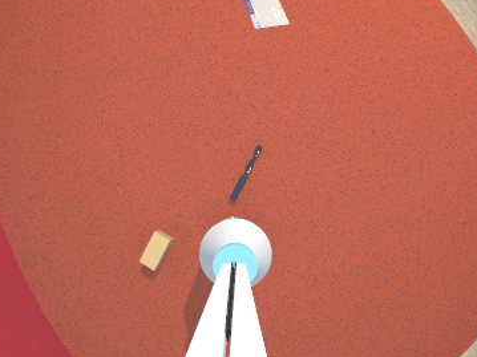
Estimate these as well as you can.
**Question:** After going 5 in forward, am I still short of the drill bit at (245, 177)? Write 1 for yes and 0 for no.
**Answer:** 1

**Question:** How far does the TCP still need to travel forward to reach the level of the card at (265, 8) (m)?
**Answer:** 0.363 m

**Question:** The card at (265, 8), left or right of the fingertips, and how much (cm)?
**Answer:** 2.5 cm to the right

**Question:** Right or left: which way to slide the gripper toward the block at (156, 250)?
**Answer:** left

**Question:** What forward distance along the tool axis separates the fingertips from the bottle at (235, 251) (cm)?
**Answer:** 5.1 cm

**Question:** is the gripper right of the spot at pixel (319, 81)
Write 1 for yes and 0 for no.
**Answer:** 0

